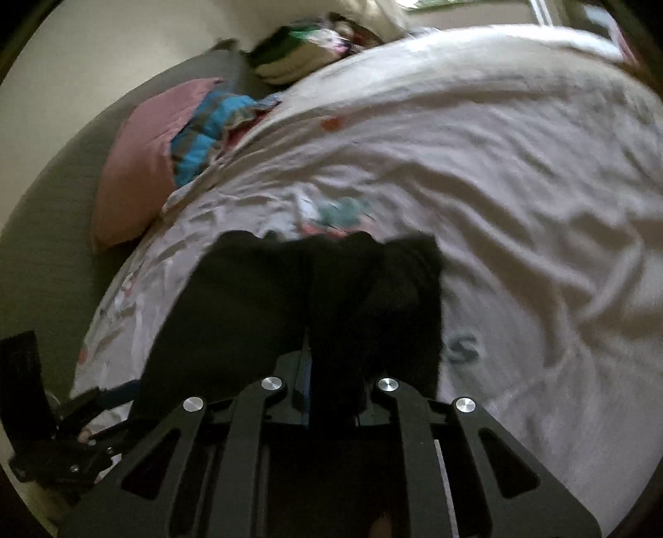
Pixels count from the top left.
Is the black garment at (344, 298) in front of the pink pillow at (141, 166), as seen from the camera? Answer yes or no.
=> yes
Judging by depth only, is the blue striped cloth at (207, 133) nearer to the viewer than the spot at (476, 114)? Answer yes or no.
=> no
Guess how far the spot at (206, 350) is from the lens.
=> 140 mm
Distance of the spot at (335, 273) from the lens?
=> 121 mm
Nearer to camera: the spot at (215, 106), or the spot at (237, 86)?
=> the spot at (215, 106)
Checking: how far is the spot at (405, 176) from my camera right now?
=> 213 mm
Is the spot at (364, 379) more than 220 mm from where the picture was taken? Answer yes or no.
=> no
